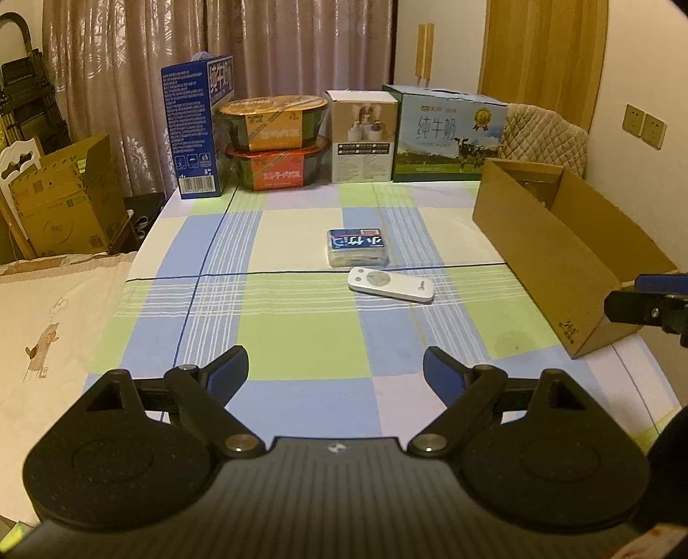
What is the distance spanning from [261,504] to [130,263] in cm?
106.5

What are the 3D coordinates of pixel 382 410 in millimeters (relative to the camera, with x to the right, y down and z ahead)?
(45, 134, 290)

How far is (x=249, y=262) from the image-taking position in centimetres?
45.7

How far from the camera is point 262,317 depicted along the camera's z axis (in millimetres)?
380

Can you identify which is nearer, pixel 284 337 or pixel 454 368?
pixel 454 368

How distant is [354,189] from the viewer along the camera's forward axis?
633 millimetres

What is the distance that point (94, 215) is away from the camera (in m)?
0.874

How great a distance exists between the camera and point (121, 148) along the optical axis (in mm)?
1351

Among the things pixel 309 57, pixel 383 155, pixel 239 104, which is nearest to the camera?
pixel 239 104

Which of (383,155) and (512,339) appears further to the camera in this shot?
(383,155)

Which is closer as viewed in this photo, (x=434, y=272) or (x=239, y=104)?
(x=434, y=272)

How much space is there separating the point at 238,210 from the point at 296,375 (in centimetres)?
36.1

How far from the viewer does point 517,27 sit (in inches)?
21.96

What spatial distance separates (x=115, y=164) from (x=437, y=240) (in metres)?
1.734

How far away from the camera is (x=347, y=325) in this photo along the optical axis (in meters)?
0.374

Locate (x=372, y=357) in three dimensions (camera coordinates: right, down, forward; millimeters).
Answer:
(40, 92, 339)

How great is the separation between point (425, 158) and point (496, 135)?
7.53 inches

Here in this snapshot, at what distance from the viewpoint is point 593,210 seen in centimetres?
44.7

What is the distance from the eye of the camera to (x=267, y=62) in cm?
125.9

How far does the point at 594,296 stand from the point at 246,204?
1.896 feet

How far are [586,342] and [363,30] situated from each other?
1.543m

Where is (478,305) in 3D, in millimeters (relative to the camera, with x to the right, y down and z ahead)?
(192, 46, 401)

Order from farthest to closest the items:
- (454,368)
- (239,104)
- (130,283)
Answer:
(239,104) > (130,283) > (454,368)
